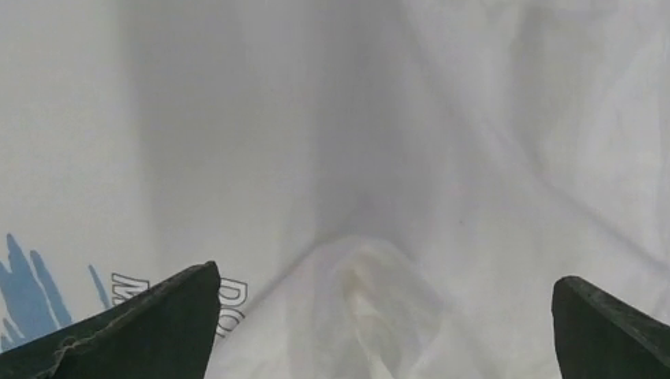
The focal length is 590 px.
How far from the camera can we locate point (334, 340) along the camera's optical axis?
223 mm

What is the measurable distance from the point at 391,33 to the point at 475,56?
0.03 m

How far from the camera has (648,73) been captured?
8.02 inches

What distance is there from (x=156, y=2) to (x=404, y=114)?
0.09 metres

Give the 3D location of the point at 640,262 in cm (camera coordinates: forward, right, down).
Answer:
(22.3, 12.2, 2.9)

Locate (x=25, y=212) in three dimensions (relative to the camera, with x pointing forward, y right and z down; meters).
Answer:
(0.203, -0.101, 0.008)

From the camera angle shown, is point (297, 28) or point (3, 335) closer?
point (297, 28)

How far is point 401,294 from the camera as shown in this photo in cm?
21.9

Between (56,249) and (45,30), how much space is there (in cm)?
7.1

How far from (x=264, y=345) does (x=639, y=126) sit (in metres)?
0.16

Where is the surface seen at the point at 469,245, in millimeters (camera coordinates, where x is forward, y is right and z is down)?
(216, 50, 21)

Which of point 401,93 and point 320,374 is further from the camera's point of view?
point 320,374

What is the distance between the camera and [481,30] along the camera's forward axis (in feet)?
0.65

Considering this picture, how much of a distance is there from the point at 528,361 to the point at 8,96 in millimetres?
207

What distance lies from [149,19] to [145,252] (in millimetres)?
76

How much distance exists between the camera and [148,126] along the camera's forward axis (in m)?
0.20

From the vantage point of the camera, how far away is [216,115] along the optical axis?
7.83 inches

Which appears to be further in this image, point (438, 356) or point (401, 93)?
point (438, 356)

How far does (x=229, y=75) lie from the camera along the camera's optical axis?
19.6cm

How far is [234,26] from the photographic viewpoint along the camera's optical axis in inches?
7.56

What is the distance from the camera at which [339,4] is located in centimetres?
19.2
